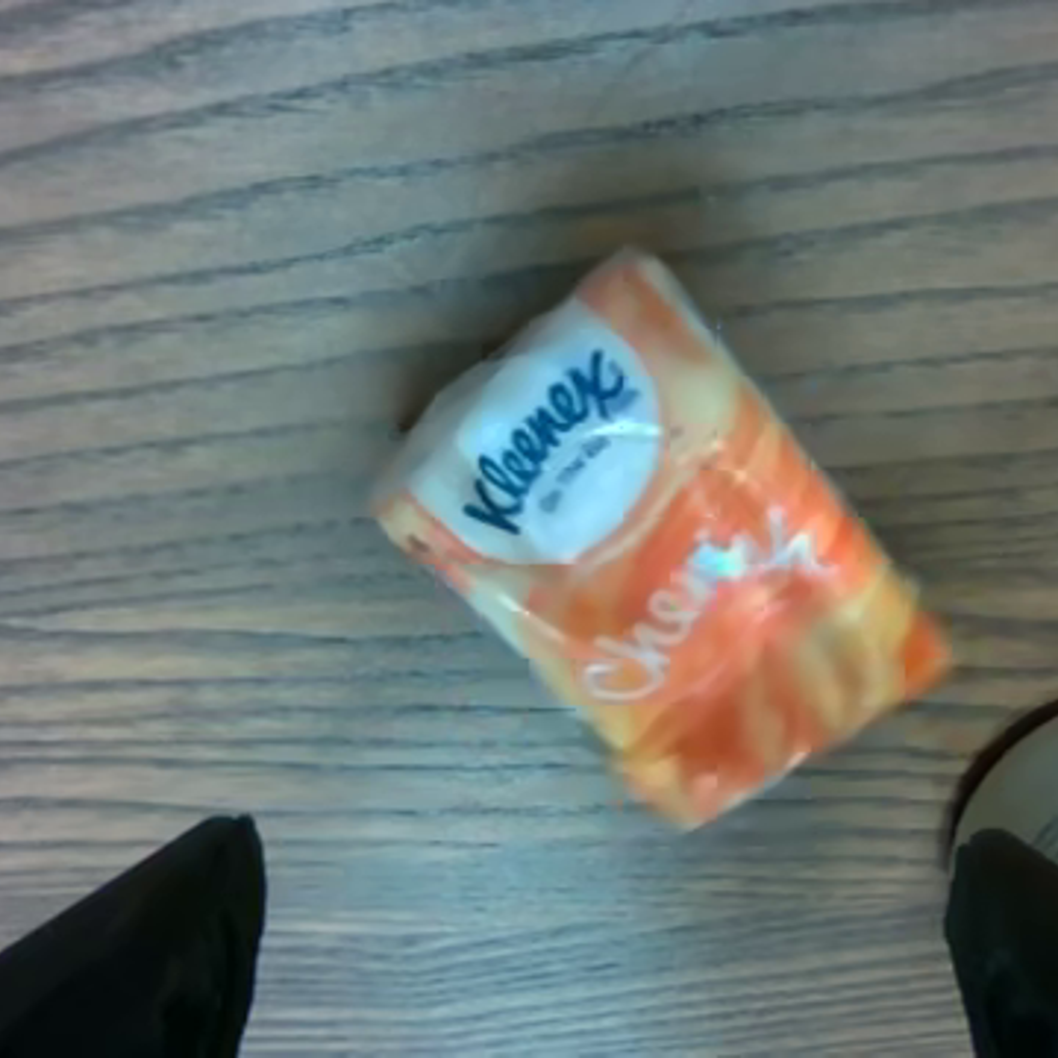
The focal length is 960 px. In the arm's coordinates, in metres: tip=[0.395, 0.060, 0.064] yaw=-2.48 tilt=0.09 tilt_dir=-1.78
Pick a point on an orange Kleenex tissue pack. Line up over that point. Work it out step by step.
Orange Kleenex tissue pack: pixel (668, 542)
Spot straight below the gripper: (593, 663)
Offset right in the picture: about 0.011 m
Offset up in the picture: about 0.018 m
Picture right, in the arm's axes = (cos(yaw), sin(yaw)) = (cos(-2.48), sin(-2.48)) = (-0.789, -0.614)
Picture up, in the arm's axes = (-sin(yaw), cos(yaw)) = (0.614, -0.789)
Move = offset right * picture right + offset up * picture up = 0.011 * (-0.789, -0.614) + 0.018 * (0.614, -0.789) = (0.002, -0.021) m
Target = tip + move = (0.395, 0.060) + (0.002, -0.021) = (0.397, 0.039) m
Distance to move = sqrt(0.002^2 + (-0.021)^2) = 0.021 m
Lined up already (within 0.02 m)? 0.021 >= 0.02, so no
